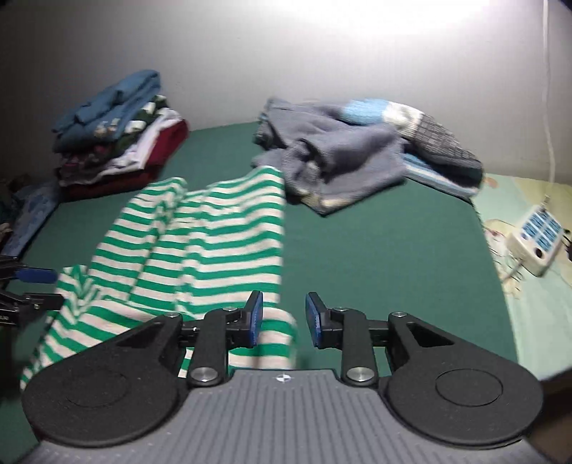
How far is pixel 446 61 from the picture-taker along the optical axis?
362mm

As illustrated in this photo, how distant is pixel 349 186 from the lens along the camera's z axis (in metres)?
0.260

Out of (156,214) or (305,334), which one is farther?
(156,214)

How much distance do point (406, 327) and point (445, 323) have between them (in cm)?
10.9

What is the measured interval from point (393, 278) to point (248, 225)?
0.135m

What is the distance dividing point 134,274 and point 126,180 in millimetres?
203

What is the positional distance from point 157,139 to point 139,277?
0.251m

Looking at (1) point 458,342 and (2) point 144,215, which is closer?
(1) point 458,342

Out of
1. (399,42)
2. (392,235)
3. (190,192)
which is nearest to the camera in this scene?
(392,235)

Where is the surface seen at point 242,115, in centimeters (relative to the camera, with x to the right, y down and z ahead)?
(-9.0, -25.2, 53.6)

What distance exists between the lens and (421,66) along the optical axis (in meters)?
0.388

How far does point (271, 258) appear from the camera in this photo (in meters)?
0.216

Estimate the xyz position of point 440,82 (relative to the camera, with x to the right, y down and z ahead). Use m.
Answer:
(0.316, -0.297, 0.400)

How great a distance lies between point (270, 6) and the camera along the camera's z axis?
35.5cm

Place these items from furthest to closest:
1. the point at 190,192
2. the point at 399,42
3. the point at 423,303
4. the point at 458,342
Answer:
1. the point at 399,42
2. the point at 190,192
3. the point at 423,303
4. the point at 458,342

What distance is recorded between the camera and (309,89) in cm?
47.2

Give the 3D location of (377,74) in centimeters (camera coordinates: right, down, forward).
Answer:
(18.3, -30.3, 42.6)

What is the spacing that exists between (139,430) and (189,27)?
0.598 meters

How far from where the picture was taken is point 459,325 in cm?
14.7

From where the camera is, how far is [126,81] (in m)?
0.352

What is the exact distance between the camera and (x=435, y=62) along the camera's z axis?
0.372m

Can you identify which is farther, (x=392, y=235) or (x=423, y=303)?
(x=392, y=235)

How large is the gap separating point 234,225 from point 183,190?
116 mm
